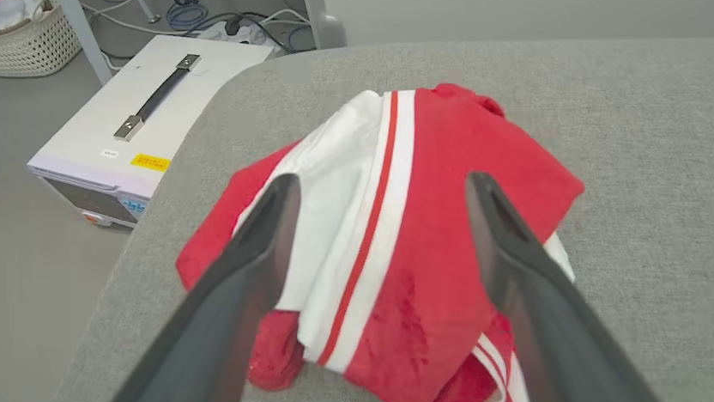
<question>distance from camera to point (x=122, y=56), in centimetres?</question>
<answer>105.8 cm</answer>
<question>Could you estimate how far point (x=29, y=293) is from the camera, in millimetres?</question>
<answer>707 mm</answer>
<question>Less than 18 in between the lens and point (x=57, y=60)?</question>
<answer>no</answer>
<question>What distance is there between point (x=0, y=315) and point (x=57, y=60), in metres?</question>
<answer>0.671 m</answer>
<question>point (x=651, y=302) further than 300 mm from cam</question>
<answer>no</answer>
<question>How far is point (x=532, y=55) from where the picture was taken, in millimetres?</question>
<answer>331 mm</answer>
